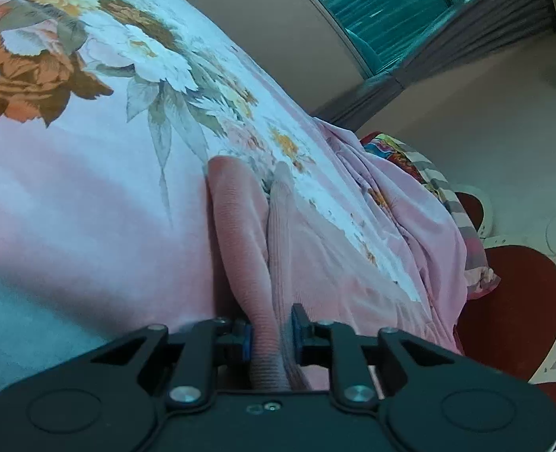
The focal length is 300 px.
The z-distance from the camera to the spot at pixel (198, 87) is 25.8 cm.
The distance separating the spot at pixel (471, 168) and the spot at pixel (406, 27) is roughly 144.4 cm.
From the viewpoint of this photo, the spot at pixel (473, 353) is 93.3 cm away.
The scene depth at the spot at pixel (394, 209) is 80.0 cm.
Of the spot at pixel (497, 356) and the spot at pixel (471, 168), the more remote from the camera is the spot at pixel (471, 168).
Measured from the camera, the spot at pixel (503, 258) is 102.9 cm away.
The camera sees the spot at pixel (406, 27) at a depth of 190.1 cm.
Between the spot at pixel (503, 258) and the spot at pixel (497, 356), the distance is 43.4 cm.
